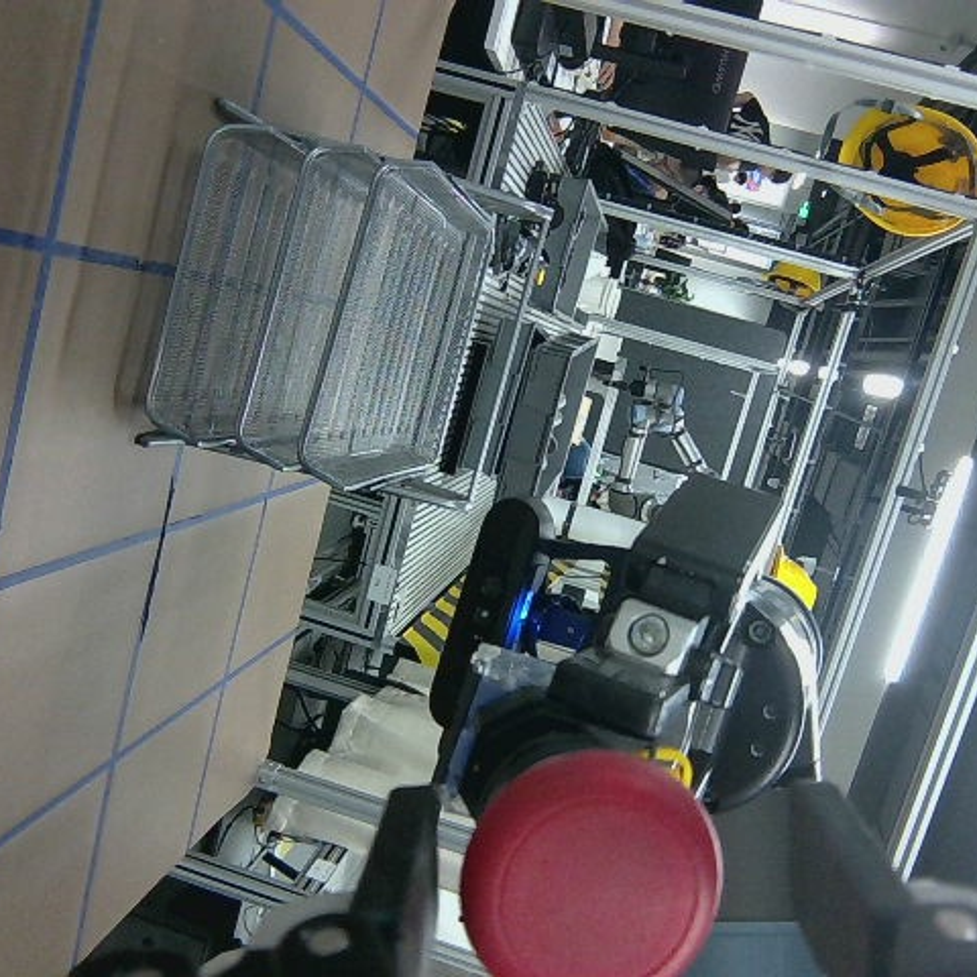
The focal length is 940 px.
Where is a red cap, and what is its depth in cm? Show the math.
Pixel: (595, 859)
Edge pixels: (465, 864), (721, 864)
Size in the image = 721 - 465 = 256 px
Real size ~ 4.2 cm
Distance from the camera = focal length * real size / size in the image = 940 * 4.2 / 256 = 15.4 cm
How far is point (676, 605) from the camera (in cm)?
23.8
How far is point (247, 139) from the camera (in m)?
0.765
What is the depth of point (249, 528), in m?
1.093
